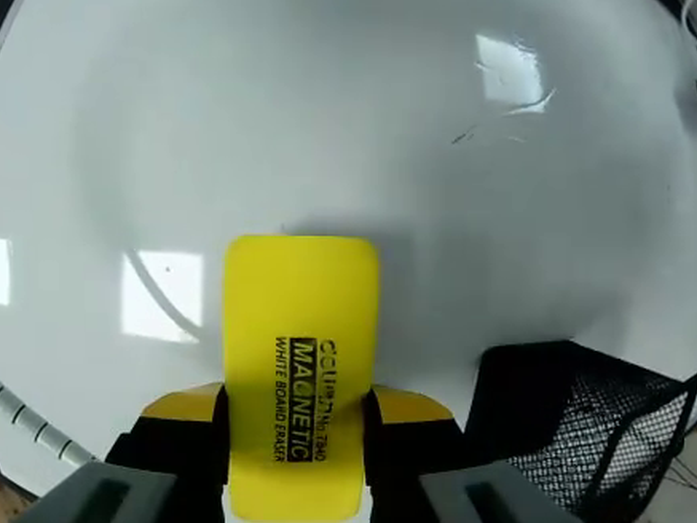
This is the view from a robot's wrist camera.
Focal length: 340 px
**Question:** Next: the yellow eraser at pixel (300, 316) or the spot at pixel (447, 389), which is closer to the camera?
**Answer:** The yellow eraser at pixel (300, 316)

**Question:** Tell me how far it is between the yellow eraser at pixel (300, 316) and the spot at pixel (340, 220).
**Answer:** 2.5 inches

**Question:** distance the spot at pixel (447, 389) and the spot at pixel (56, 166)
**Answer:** 9.6 inches

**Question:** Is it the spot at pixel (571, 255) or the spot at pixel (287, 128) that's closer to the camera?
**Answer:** The spot at pixel (287, 128)

